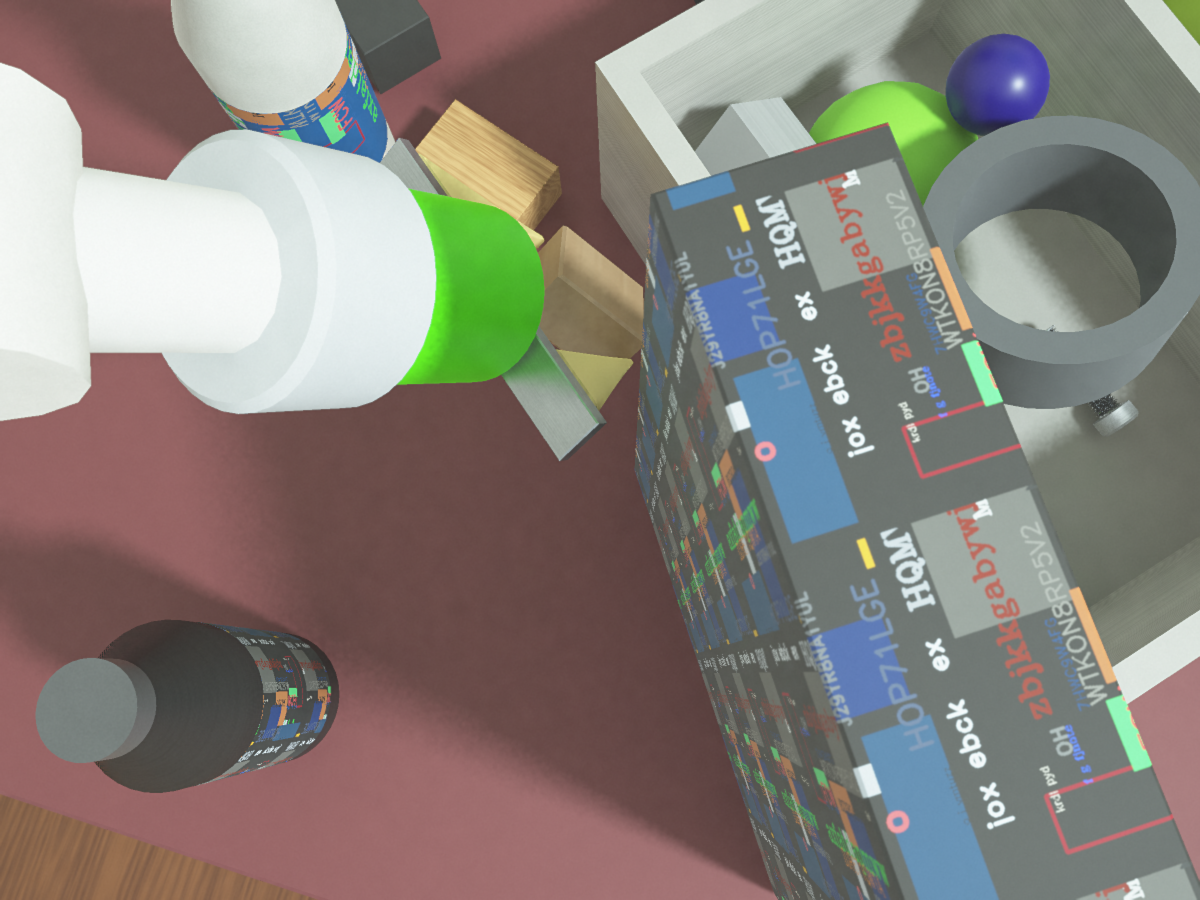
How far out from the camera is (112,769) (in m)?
0.344

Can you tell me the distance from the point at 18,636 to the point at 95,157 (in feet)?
0.787

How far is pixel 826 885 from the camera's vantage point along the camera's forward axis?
277mm

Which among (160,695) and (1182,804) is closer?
(160,695)

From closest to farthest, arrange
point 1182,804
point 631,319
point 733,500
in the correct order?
point 733,500 → point 631,319 → point 1182,804

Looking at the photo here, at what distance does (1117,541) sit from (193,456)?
43.2 cm

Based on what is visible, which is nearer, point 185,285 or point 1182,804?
point 185,285

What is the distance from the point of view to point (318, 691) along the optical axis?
450 millimetres

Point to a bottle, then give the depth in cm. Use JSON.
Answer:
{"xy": [189, 704], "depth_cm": 34.1}

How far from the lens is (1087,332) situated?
0.375 m

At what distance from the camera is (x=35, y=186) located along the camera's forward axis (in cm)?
20.4

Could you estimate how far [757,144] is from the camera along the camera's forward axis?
0.437m

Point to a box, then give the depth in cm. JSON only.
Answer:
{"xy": [876, 556], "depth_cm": 19.7}

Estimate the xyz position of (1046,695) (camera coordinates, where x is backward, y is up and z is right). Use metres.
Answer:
(-0.191, -0.044, 0.080)

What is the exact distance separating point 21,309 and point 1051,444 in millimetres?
438

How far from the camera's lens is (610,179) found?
1.616 feet

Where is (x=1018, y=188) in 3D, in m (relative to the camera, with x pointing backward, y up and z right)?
(-0.427, 0.105, 0.168)

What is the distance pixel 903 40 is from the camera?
1.746ft

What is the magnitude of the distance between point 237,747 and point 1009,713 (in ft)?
0.884
